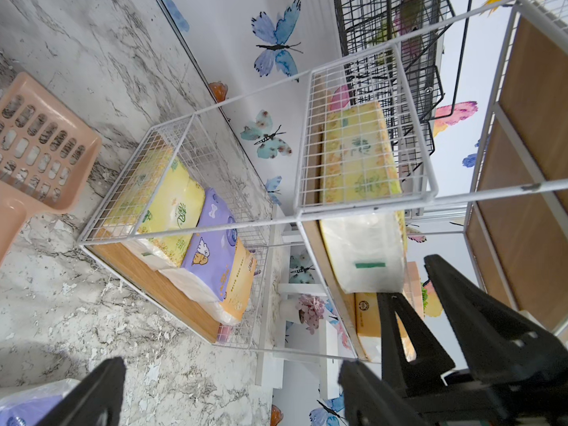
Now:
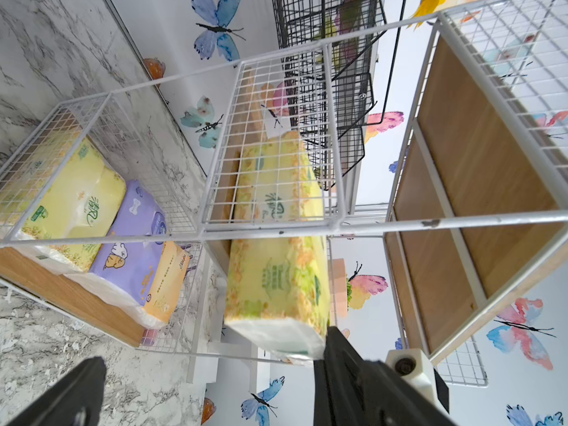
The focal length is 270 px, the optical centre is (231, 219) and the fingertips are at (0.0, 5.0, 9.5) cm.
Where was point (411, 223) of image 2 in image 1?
[507, 190]
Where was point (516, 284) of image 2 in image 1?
out of view
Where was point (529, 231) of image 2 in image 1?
out of view
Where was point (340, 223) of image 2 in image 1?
[431, 199]
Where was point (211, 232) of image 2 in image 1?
[309, 214]
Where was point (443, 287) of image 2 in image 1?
[547, 271]
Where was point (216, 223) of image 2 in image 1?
[311, 206]
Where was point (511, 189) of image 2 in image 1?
out of view
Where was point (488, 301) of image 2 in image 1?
out of view
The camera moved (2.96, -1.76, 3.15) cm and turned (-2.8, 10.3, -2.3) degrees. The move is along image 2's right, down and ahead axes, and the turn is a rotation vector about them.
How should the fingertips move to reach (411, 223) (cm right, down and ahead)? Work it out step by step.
In image 1: (507, 190)
Lens distortion: small
Corrected for the turn = (507, 190) rotated by (2.8, -10.3, 2.3) degrees = (424, 190)
Shift in y = 190 - 223 = -33 px
Pixels from centre = 190 - 219 = -29 px
Depth = (focal length · move down - pixels from centre · move ahead) / shift = (270 · (-1.76) - (-29) · 3.15) / (-33) = (-475.2 - (-91.35)) / (-33) = -383.85 / (-33) = 11.6 cm
Right of the camera = (x - centre x) · depth / focal length = (411 - 231) · 11.6 / 270 = 7.7 cm
Down from the camera = (y - centre y) · depth / focal length = (223 - 219) · 11.6 / 270 = 0.2 cm
From the fingertips = (right, down, depth) - fingertips = (7.7, 0.2, 11.6) - (0.0, 5.0, 9.5) = (7.7, -4.8, 2.1) cm
Would the fingertips close on that exact spot? no
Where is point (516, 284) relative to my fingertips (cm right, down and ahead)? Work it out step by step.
In image 1: out of view, so can't triangulate
Depth ≈ 14.9 cm
Right of the camera ≈ 15.8 cm
Down from the camera ≈ 3.3 cm
From the fingertips = (right, down, depth) - fingertips = (15.8, 3.3, 14.9) - (0.0, 5.0, 9.5) = (15.8, -1.7, 5.4) cm
Would the fingertips close on that exact spot? no
